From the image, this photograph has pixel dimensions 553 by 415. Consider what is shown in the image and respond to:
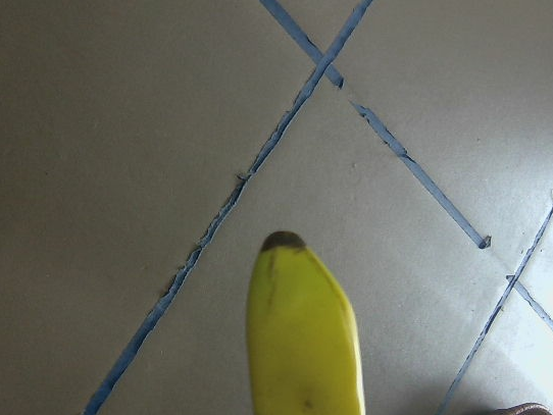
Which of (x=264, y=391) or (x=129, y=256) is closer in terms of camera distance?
(x=264, y=391)

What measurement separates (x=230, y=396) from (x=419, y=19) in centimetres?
36.1

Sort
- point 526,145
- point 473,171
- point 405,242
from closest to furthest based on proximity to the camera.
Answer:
1. point 405,242
2. point 473,171
3. point 526,145

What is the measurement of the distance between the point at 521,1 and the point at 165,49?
0.382m

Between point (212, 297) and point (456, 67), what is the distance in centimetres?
31.2

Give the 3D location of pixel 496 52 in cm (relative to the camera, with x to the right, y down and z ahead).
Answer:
(22.1, -15.6, 48.0)

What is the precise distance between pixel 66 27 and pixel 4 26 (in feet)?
0.105

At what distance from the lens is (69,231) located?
0.976 ft

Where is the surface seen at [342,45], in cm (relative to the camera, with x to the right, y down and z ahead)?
(5.2, -12.9, 37.9)

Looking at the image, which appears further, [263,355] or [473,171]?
[473,171]

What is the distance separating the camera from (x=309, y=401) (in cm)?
12.0

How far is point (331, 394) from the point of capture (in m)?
0.121

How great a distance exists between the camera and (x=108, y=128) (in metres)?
0.297

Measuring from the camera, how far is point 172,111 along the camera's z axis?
0.317 m

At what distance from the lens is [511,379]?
63.8 cm

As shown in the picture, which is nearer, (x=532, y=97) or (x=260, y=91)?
(x=260, y=91)

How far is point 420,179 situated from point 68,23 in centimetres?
32.9

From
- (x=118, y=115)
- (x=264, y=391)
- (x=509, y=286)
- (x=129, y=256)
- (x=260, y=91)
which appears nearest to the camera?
(x=264, y=391)

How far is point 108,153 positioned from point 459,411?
524 mm

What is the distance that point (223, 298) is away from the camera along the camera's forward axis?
0.369 m

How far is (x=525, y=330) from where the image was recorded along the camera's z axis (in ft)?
2.069

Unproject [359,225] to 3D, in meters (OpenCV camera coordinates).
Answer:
(0.075, 0.017, 0.430)

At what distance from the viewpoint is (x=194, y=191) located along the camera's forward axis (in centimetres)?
33.7
